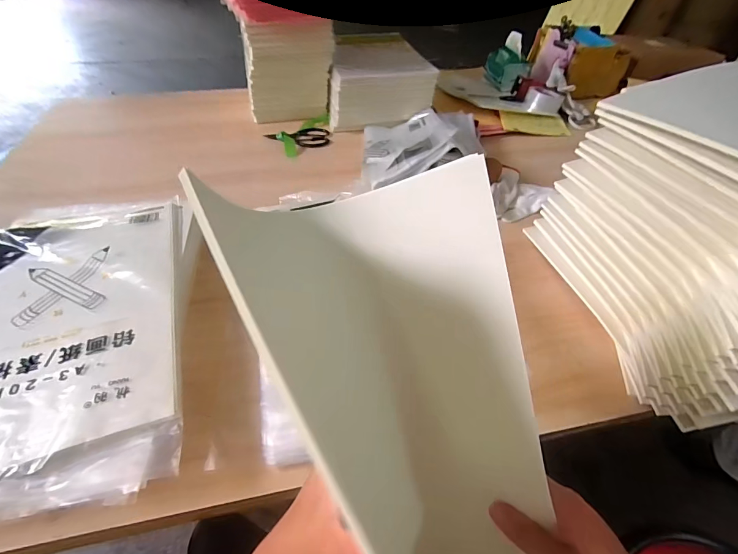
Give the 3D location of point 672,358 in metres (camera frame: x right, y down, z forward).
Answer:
(0.385, 0.103, 0.438)

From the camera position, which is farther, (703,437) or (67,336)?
(703,437)

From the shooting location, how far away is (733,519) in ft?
3.505

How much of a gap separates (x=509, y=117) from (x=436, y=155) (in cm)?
42.5

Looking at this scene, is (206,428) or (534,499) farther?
(206,428)

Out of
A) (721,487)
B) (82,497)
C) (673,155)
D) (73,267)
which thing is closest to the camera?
(82,497)

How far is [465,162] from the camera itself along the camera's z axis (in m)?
0.254

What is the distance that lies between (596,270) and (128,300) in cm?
73.4

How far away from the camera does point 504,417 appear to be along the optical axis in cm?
26.6

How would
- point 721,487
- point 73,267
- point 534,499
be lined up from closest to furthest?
point 534,499 < point 73,267 < point 721,487

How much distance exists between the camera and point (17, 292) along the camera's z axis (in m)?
0.505

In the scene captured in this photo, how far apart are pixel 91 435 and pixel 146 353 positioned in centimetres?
10.2

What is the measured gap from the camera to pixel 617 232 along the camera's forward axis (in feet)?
1.739

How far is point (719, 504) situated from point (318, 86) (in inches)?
69.47

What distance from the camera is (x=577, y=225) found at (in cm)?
60.0

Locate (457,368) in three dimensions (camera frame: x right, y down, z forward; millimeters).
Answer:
(72, 74, 279)

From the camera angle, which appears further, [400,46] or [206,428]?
[400,46]

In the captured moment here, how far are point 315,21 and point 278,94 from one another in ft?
0.655

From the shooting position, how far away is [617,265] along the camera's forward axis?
534 millimetres

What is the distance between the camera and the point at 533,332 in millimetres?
564

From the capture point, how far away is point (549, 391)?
507 mm

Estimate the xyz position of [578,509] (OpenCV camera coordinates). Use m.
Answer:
(0.161, 0.178, 0.265)

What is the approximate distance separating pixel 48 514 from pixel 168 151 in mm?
798
